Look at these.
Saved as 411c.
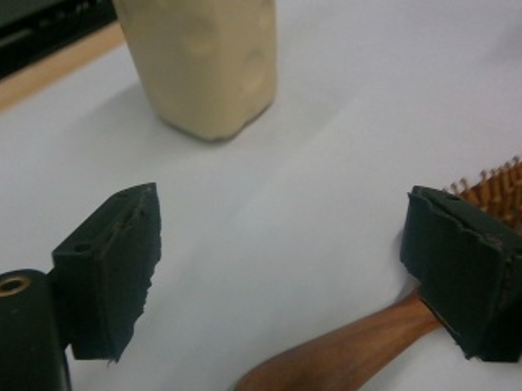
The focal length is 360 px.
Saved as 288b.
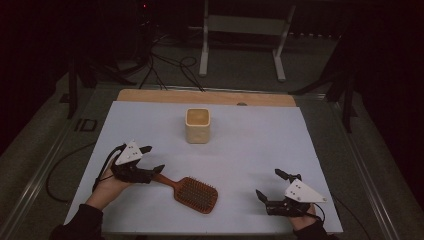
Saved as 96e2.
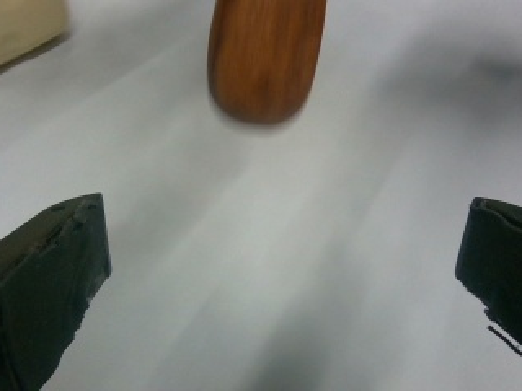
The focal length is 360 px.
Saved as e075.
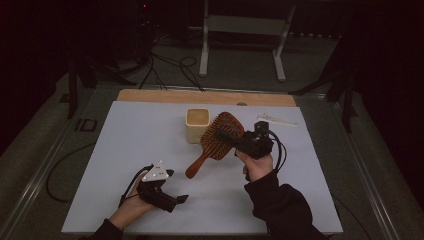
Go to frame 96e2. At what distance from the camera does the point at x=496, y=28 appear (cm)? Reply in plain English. The photo places the point at x=496, y=28 at a depth of 32.2 cm.
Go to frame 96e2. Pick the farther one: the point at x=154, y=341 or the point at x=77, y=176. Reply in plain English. As for the point at x=154, y=341 and the point at x=77, y=176, the farther away is the point at x=77, y=176.
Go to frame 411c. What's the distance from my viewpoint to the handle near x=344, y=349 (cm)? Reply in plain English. The handle near x=344, y=349 sits 15.1 cm from the camera.
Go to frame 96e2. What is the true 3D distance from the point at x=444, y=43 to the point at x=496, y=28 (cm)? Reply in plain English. The distance separating the point at x=444, y=43 and the point at x=496, y=28 is roughly 7.4 cm.
